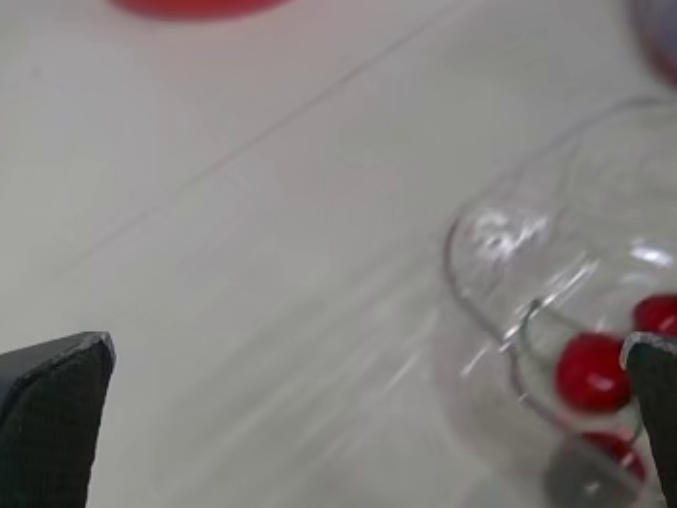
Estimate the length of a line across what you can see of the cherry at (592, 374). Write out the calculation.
Physical span ≈ 2.8 cm
Edges: (592, 334), (592, 412)
Span in pixels = 412 − 334 = 78 px
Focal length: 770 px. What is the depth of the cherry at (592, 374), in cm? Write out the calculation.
Depth = focal length × physical span / span in pixels = 770 × 2.8 / 78 = 27.6 cm
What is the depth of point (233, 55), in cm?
46.2
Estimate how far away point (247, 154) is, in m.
0.395
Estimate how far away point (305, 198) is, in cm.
36.8
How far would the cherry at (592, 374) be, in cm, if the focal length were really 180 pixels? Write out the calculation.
Depth = focal length × physical span / span in pixels = 180 × 2.8 / 78 = 6.5 cm
